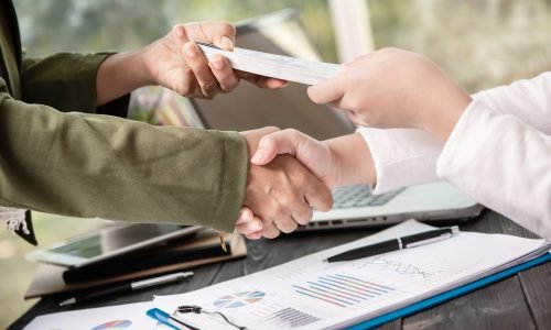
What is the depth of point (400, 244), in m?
1.317
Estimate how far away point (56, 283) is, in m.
1.439
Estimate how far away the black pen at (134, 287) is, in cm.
137.6
